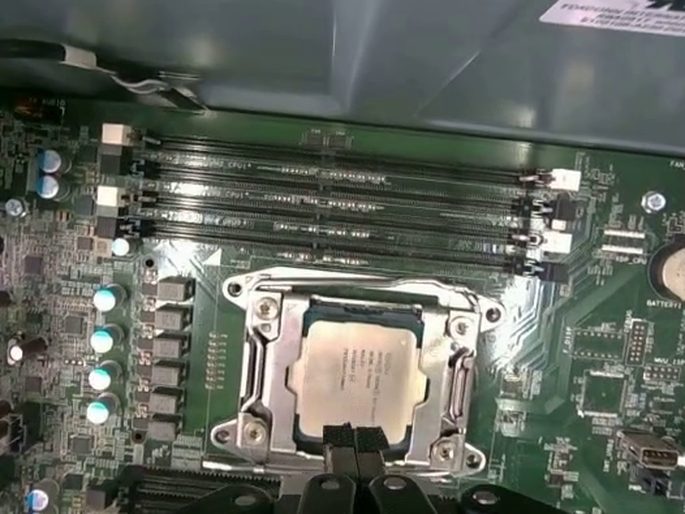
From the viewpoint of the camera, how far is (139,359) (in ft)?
0.629

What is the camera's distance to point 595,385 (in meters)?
0.198

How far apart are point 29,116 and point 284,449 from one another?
0.154 metres

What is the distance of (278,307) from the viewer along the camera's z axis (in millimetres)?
185

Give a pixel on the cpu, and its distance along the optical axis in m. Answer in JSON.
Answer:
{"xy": [356, 378], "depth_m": 0.186}

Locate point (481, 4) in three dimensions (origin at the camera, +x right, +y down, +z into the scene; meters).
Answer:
(0.022, -0.039, 0.080)

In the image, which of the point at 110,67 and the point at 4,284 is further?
the point at 4,284

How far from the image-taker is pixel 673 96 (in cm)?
12.0

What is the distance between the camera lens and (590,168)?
0.190 metres

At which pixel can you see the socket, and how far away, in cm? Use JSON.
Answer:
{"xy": [255, 380], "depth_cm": 18.9}

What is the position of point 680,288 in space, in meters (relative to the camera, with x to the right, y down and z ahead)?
(0.122, 0.011, 0.189)

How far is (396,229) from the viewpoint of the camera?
0.188 metres

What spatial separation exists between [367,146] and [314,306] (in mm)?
61

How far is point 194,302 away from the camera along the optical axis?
0.190 metres

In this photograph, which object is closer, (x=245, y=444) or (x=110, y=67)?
(x=110, y=67)

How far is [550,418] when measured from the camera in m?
0.199

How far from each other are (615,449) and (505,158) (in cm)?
12.0

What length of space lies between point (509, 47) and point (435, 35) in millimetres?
14
